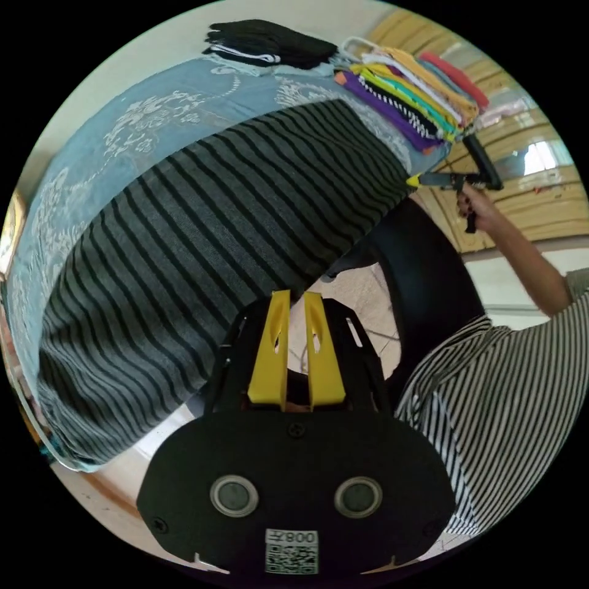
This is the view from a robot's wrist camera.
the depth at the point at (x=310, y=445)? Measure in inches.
Somewhere near 1.7 inches.
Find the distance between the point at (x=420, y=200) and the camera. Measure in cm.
Its depth is about 121.9 centimeters.
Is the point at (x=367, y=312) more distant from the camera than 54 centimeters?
yes
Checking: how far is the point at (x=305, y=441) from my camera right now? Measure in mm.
The depth is 43 millimeters.
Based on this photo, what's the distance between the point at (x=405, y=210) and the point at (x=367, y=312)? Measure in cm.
roughly 83.6 centimeters
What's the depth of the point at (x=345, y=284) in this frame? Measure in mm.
Depth: 999 millimeters.
